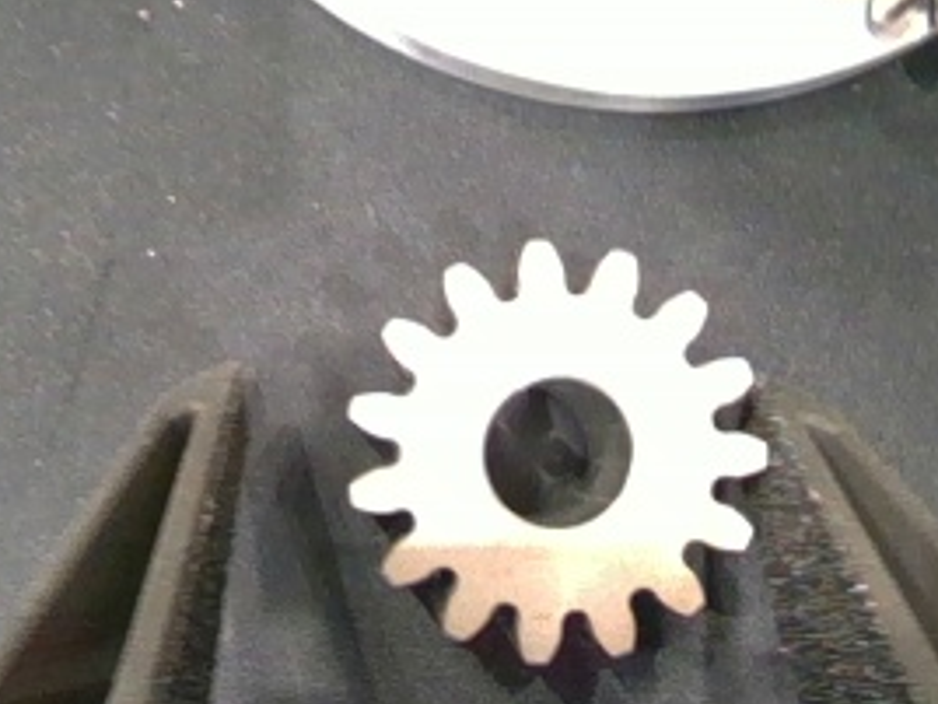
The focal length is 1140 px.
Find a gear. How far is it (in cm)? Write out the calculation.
Pixel: (554, 341)
Edges: (558, 257), (558, 649)
Size in the image = 649 - 257 = 392 px
Physical size ≈ 3.9 cm
Distance from the camera = focal length × physical size / size in the image = 1140 × 3.9 / 392 = 11.3 cm
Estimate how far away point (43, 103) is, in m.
0.138
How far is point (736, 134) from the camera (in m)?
0.142
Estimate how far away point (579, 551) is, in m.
0.112
